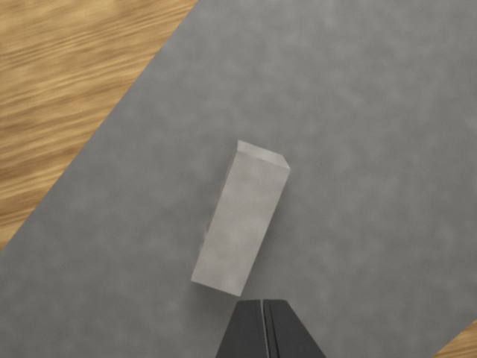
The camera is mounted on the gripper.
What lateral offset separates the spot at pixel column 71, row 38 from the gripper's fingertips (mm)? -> left by 114mm
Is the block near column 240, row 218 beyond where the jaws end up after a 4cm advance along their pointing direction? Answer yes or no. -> yes
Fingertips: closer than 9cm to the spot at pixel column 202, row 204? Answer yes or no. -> no
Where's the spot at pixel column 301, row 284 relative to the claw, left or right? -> right
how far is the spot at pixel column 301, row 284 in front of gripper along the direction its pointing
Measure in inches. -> about 4.8in
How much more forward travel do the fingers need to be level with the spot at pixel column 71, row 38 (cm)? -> about 13.0cm
